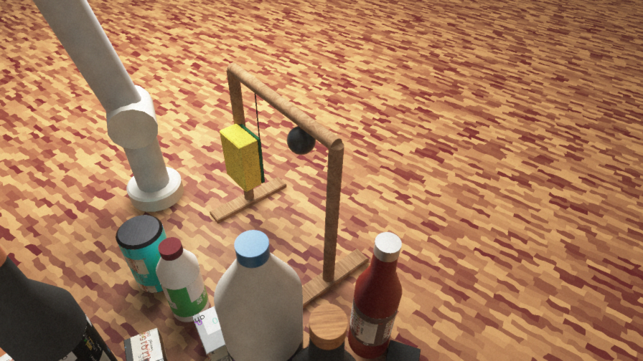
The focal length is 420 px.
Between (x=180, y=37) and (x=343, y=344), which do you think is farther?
(x=180, y=37)

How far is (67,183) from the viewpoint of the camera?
0.86m

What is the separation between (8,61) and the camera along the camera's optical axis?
123.0 cm

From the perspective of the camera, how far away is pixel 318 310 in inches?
12.99

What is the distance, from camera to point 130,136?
691 millimetres

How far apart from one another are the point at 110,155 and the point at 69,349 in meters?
0.57

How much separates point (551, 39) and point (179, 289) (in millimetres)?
1457

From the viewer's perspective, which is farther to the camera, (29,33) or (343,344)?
(29,33)

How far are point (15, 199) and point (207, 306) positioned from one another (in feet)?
1.58

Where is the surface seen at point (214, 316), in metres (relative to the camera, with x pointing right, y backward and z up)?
(-0.145, -0.567, -0.185)

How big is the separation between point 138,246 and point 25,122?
2.163 feet

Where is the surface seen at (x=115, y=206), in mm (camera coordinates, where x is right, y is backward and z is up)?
(-401, -815, -51)

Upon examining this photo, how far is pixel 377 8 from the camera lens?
63.10 inches

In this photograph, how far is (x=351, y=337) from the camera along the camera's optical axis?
0.60 meters

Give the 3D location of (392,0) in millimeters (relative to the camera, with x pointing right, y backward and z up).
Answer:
(286, -1674, 723)

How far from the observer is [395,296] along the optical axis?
0.51 m

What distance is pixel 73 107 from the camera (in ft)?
3.48

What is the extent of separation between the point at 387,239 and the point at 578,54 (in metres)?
1.25

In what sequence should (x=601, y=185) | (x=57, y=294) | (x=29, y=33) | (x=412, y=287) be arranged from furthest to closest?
(x=29, y=33) > (x=601, y=185) > (x=412, y=287) > (x=57, y=294)

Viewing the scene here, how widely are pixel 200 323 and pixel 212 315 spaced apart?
0.02 meters

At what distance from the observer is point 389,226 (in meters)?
0.79

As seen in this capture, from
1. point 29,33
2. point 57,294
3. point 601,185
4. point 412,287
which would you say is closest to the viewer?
point 57,294
